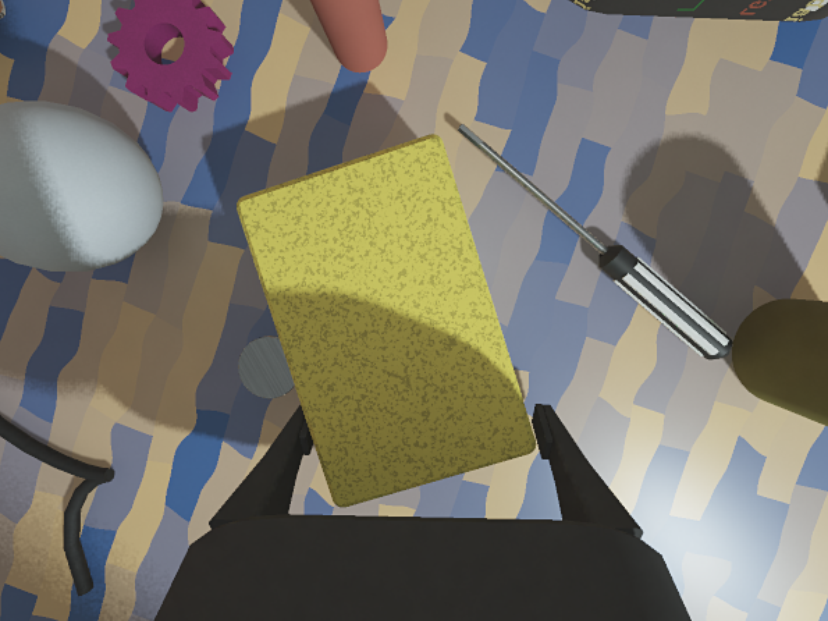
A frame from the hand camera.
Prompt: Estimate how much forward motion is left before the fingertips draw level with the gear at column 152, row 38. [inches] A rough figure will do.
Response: 3

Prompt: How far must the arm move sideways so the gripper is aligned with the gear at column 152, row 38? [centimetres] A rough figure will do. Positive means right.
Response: -10

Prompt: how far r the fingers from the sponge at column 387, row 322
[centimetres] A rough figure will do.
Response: 4

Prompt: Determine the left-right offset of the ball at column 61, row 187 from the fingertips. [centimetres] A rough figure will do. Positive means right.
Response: -10

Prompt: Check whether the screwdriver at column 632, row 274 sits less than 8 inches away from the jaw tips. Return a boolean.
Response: true

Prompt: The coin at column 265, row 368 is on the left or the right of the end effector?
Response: left

